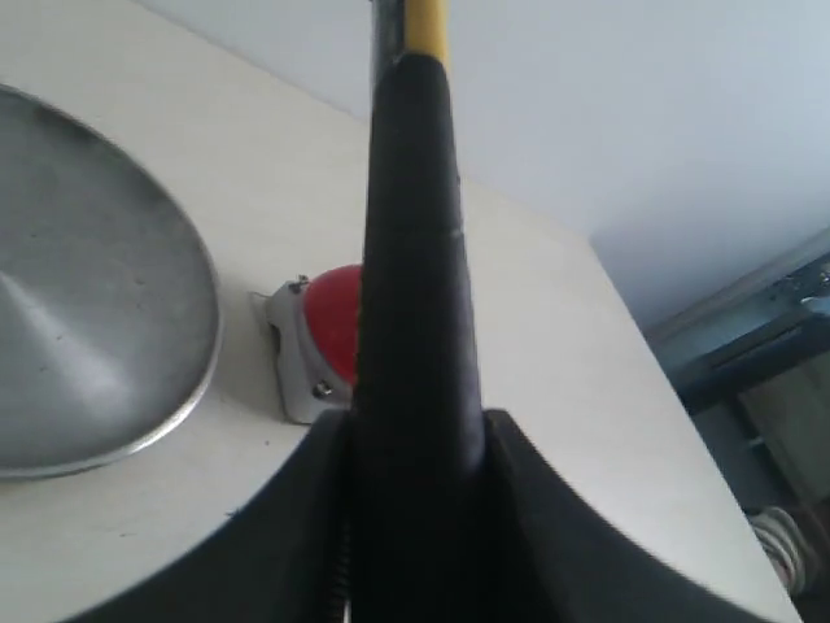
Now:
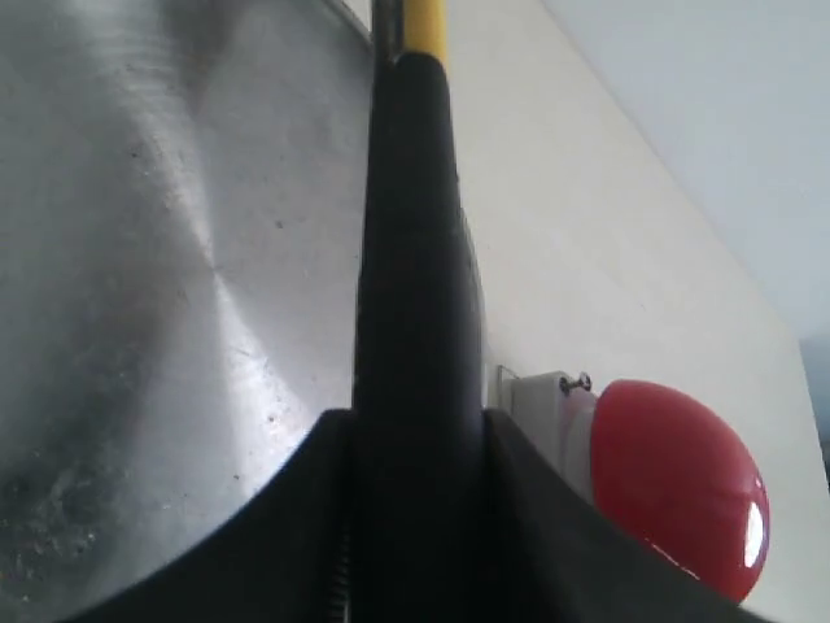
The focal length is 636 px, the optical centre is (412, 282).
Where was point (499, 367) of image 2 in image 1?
[251, 293]
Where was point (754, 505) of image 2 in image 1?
hidden
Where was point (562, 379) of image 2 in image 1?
[290, 285]
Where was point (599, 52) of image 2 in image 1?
[301, 76]
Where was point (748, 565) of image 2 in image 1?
hidden
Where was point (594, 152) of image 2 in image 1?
[319, 146]
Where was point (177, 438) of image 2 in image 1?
out of view
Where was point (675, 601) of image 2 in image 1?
on the gripper
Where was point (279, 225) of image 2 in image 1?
[33, 236]
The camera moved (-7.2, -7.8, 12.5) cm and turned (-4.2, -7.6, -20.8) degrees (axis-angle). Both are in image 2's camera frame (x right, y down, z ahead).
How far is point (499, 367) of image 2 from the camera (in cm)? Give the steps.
Same point in image 1: (251, 293)
Lens distortion: small
With the camera's turn undone = (251, 293) rotated by (4.2, 7.6, 20.8) degrees = (351, 206)
Shift in y = 206 − 367 = -161 px
Pixels from centre = 206 − 282 = -76 px
Depth = (focal length × move down − pixels from centre × move ahead) ÷ shift = (636 × (-7.8) − (-76) × 12.5) ÷ (-161) = (-4960.8 − (-950)) ÷ (-161) = -4010.8 ÷ (-161) = 24.9 cm
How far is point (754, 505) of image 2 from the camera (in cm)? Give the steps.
Same point in image 1: hidden, so can't triangulate
Depth by eye ≈ 22.4 cm
